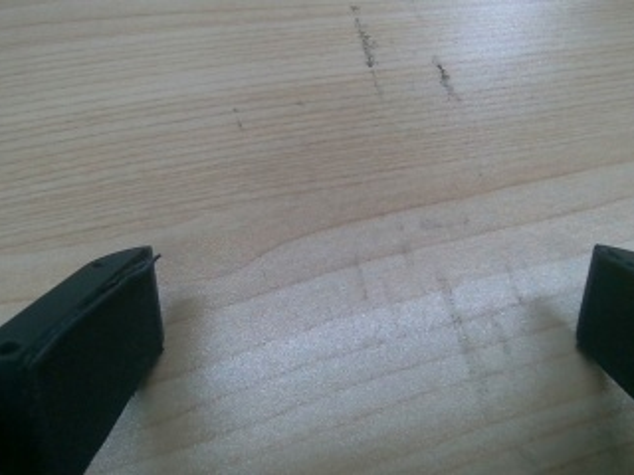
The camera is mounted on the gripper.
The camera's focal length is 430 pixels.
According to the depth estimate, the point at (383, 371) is 10 cm from the camera.
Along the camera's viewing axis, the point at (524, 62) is 14 cm out.
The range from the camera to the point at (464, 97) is 13 cm.
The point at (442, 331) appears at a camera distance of 10 cm.
